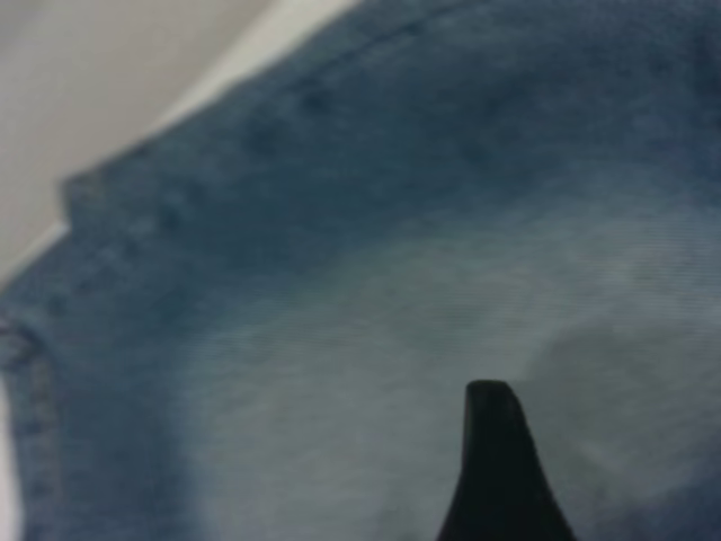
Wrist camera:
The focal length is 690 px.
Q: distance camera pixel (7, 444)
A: 25.7 centimetres
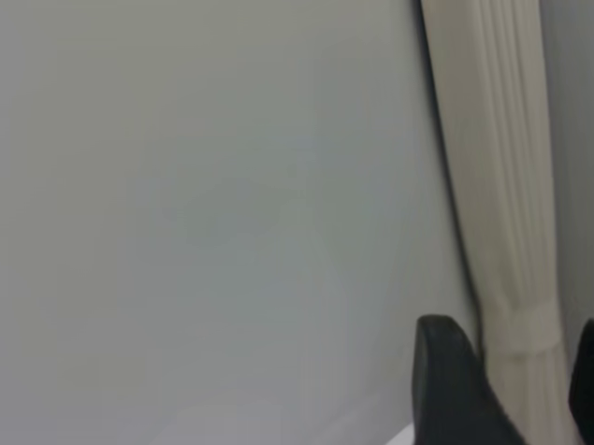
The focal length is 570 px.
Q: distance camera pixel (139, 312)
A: 50.6 centimetres
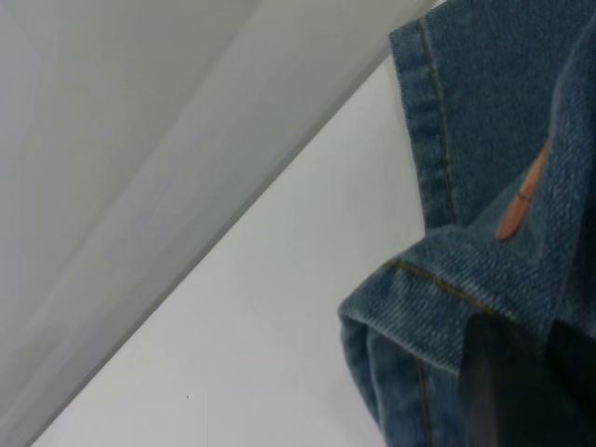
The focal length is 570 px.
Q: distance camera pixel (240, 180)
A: 32.1 centimetres
